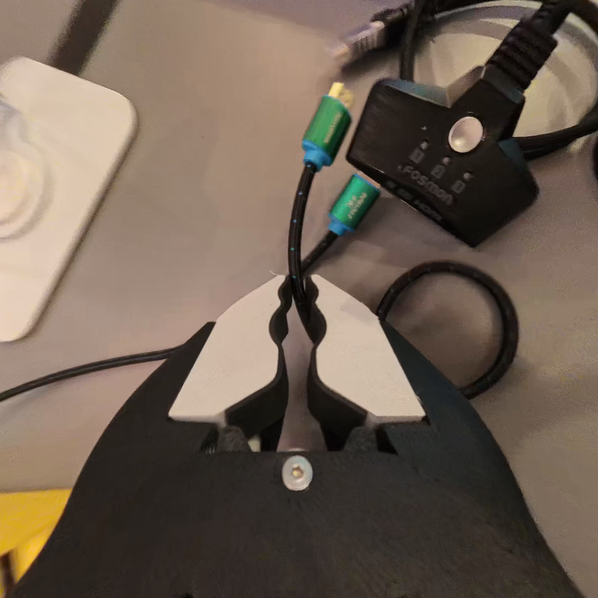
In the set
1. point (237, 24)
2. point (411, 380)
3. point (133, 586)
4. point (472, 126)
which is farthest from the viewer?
point (237, 24)

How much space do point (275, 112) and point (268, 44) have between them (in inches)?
2.29

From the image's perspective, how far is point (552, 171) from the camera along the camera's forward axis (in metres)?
0.15

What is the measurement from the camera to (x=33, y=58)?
23.6 cm

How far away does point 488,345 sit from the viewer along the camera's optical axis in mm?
145

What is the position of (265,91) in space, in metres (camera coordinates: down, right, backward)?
(-0.156, -0.025, -0.189)

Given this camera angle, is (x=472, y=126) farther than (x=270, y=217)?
No

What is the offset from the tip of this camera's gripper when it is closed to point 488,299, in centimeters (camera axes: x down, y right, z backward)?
(1.1, 11.1, -0.5)

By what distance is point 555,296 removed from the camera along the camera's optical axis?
0.464ft

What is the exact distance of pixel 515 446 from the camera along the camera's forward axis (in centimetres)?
13.7

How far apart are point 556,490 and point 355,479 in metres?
0.16

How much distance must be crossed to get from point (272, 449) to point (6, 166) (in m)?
0.32

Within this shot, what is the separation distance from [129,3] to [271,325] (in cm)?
33.2

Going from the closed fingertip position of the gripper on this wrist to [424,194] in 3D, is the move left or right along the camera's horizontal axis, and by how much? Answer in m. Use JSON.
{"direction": "right", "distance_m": 0.065}

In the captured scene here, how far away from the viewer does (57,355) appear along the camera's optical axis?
7.76 inches

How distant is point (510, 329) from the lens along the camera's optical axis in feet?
0.46

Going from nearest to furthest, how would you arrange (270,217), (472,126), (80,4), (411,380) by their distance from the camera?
(411,380)
(472,126)
(270,217)
(80,4)

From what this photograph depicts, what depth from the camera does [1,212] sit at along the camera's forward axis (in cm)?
20.7

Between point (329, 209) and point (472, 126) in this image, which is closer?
point (472, 126)

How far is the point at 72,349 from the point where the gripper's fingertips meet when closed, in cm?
19.1

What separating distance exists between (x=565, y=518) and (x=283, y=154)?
268mm

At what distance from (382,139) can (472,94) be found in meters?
0.04

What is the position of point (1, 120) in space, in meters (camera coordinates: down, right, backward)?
(-0.160, -0.266, -0.224)

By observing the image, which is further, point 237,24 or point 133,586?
point 237,24

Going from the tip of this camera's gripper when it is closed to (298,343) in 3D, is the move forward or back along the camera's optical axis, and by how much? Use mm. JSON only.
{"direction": "forward", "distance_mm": 22}

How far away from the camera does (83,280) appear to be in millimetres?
200

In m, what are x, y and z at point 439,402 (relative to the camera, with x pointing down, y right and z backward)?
(0.027, 0.037, -0.066)
